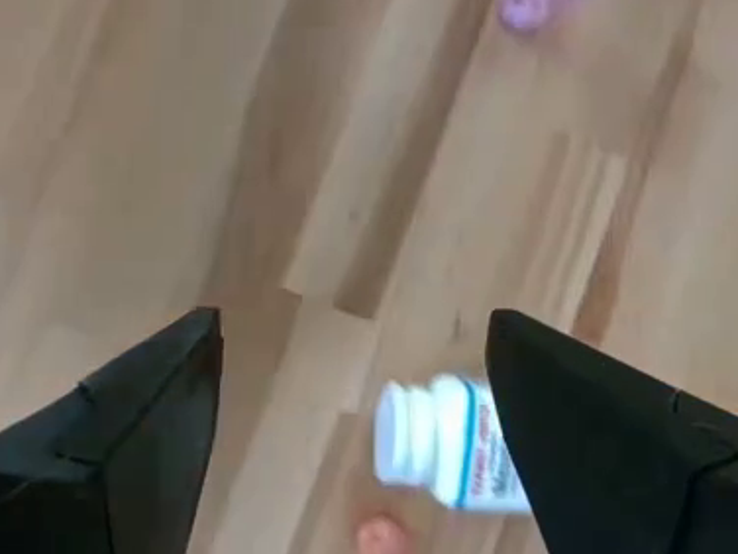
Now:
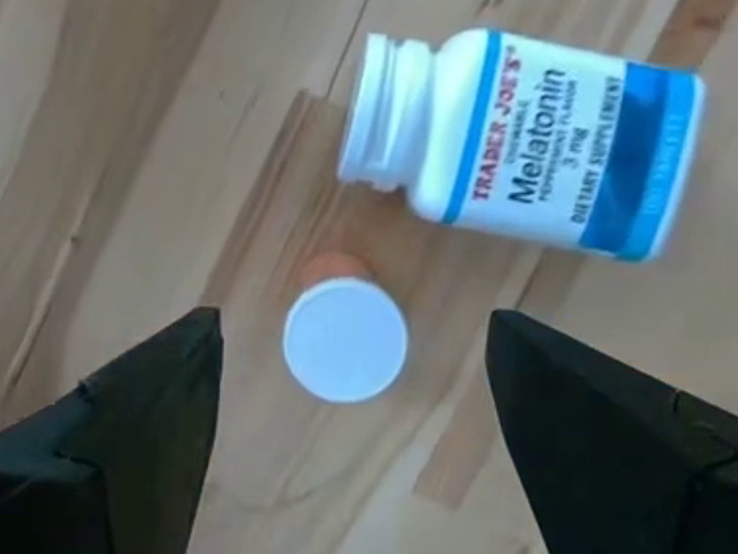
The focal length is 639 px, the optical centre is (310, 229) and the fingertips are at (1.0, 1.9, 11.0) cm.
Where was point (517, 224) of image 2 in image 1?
[500, 507]
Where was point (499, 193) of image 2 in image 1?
[487, 490]
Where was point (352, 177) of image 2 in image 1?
[392, 479]
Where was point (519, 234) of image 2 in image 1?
[500, 511]
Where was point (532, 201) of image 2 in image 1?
[506, 492]
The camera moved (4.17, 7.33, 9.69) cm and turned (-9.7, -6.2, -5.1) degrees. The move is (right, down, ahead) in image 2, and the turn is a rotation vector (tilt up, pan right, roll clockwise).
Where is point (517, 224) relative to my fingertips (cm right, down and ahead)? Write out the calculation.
In image 1: (500, 507)
Lens distortion: small
With the camera's turn undone = (500, 507) rotated by (9.7, 6.2, 5.1) degrees = (544, 412)
Parallax in y = 412 - 224 = 188 px
Pixels from centre = 412 - 229 = 183 px
Depth = (focal length * move down - pixels from centre * move ahead) / parallax = (639 * 7.33 - 183 * 9.69) / 188 = (4683.87 - 1773.27) / 188 = 2910.6 / 188 = 15.5 cm
Right of the camera = (x - centre x) * depth / focal length = (517 - 310) * 15.5 / 639 = 5.0 cm
Down from the camera = (y - centre y) * depth / focal length = (224 - 229) * 15.5 / 639 = -0.1 cm
From the fingertips = (right, down, depth) - fingertips = (5.0, -0.1, 15.5) - (1.0, 1.9, 11.0) = (4.0, -2.0, 4.5) cm
If I closed now, would that point be between the fingertips? no
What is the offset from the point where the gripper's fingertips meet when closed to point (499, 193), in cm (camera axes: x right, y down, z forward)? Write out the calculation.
In image 1: (487, 490)
Lens distortion: small
With the camera's turn undone = (487, 490) rotated by (9.7, 6.2, 5.1) degrees = (533, 394)
Parallax in y = 394 - 193 = 201 px
Pixels from centre = 394 - 229 = 165 px
Depth = (focal length * move down - pixels from centre * move ahead) / parallax = (639 * 7.33 - 165 * 9.69) / 201 = (4683.87 - 1598.85) / 201 = 3085.02 / 201 = 15.3 cm
Right of the camera = (x - centre x) * depth / focal length = (499 - 310) * 15.3 / 639 = 4.5 cm
Down from the camera = (y - centre y) * depth / focal length = (193 - 229) * 15.3 / 639 = -0.9 cm
From the fingertips = (right, down, depth) - fingertips = (4.5, -0.9, 15.3) - (1.0, 1.9, 11.0) = (3.5, -2.8, 4.3) cm
If I closed now, would that point be between the fingertips? no
